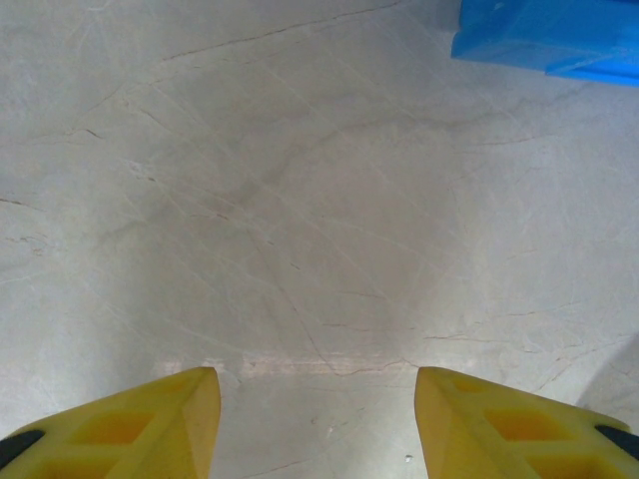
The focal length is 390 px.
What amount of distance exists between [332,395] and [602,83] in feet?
0.656

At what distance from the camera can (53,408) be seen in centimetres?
17.5

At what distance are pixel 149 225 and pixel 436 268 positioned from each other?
5.27 inches

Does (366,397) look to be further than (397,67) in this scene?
Yes

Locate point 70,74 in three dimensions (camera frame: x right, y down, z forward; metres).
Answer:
(-0.093, -0.063, 0.148)

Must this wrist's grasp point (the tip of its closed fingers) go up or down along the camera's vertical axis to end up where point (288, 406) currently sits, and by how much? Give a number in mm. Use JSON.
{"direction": "down", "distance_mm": 47}

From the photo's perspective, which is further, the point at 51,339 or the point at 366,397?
the point at 366,397

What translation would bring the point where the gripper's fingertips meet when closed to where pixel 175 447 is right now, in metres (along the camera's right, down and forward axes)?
(-0.024, 0.000, -0.027)

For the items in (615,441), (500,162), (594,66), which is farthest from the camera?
(500,162)

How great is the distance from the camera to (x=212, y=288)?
0.575 ft

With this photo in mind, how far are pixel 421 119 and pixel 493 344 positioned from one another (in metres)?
0.124

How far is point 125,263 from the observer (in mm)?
166

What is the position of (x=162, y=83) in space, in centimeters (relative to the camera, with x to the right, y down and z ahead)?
(-6.0, -6.2, 15.4)

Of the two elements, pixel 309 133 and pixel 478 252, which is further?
pixel 478 252

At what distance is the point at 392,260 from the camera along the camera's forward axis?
0.187 m

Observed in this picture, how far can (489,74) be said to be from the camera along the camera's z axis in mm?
175

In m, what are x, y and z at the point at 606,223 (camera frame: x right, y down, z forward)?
(0.153, -0.009, 0.202)

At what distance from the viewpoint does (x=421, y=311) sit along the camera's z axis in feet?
0.641

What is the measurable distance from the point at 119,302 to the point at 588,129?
23.4 centimetres

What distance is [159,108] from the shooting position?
0.155 meters

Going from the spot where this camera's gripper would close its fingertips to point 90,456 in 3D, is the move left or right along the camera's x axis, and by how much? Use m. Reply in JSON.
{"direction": "left", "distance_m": 0.034}

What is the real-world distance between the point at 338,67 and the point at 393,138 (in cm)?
3.8

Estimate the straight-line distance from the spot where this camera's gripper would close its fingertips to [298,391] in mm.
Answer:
109

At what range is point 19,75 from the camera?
14.5 cm

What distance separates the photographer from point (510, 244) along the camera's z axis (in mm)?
196

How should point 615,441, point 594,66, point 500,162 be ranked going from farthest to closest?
point 500,162 > point 594,66 > point 615,441

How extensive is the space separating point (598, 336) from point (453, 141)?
0.471ft
